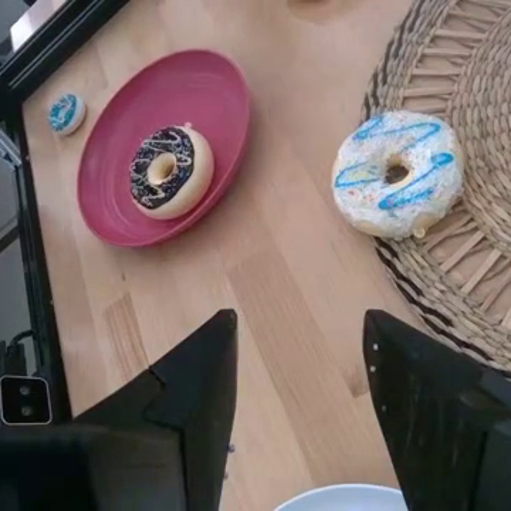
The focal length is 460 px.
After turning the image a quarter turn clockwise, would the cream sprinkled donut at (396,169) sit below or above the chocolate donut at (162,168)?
Below
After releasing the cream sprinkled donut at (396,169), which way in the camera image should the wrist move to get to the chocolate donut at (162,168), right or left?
Left
